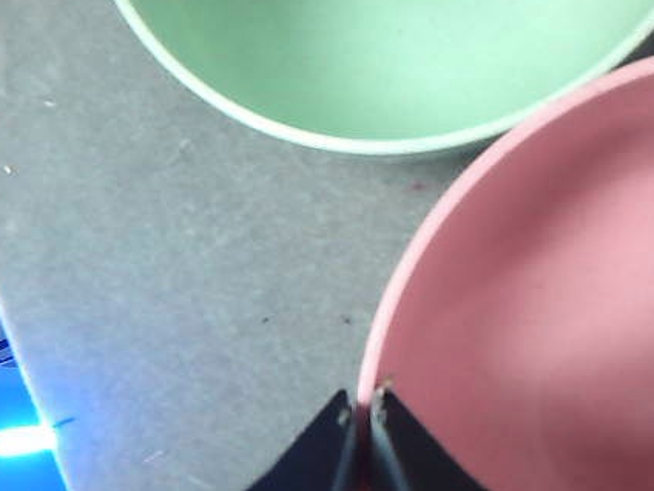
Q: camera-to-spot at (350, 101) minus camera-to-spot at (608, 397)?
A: Around 3 cm, I think.
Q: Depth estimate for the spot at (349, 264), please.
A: I'd estimate 22 cm.
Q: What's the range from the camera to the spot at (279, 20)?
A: Roughly 21 cm.
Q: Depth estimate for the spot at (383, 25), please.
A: The depth is 21 cm.
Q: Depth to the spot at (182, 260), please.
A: Looks like 23 cm.
